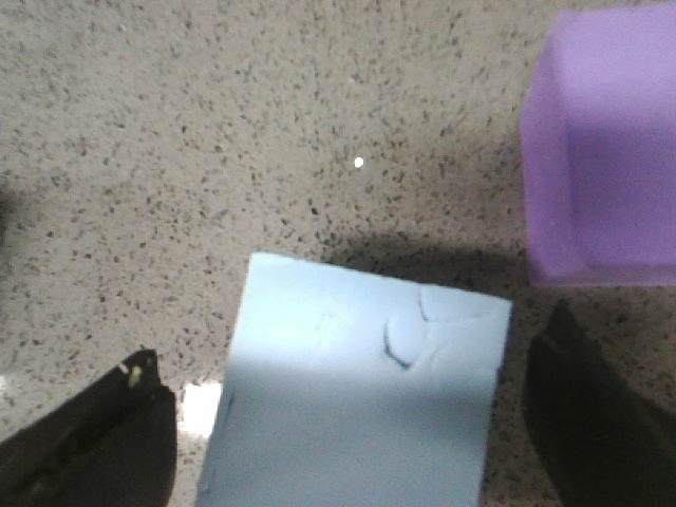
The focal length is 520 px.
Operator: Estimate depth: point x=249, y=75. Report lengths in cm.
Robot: About 19.6 centimetres.
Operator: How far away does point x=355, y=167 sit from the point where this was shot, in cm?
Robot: About 18.2 centimetres.
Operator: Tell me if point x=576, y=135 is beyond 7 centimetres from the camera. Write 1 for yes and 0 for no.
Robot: 1
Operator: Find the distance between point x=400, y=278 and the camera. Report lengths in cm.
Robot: About 17.3 centimetres.
